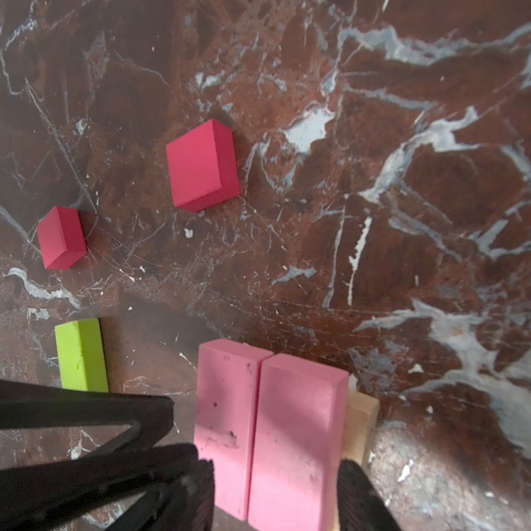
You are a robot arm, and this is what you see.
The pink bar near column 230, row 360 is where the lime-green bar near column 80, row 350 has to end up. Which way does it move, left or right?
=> right
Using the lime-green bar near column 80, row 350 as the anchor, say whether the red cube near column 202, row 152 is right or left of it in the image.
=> right
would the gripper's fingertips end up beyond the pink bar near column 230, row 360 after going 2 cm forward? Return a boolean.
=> false
